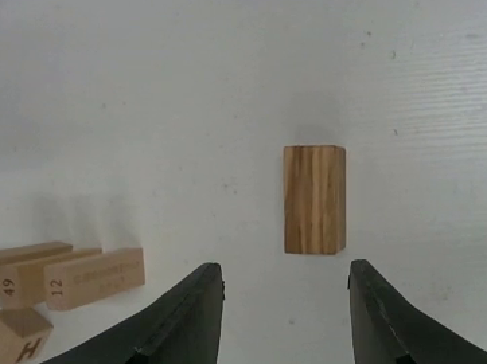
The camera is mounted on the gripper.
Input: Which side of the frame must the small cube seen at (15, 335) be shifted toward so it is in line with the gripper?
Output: Right.
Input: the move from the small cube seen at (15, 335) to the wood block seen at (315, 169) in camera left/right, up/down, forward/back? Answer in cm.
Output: 20.0 centimetres right; 10.7 centimetres up; 6.4 centimetres back.
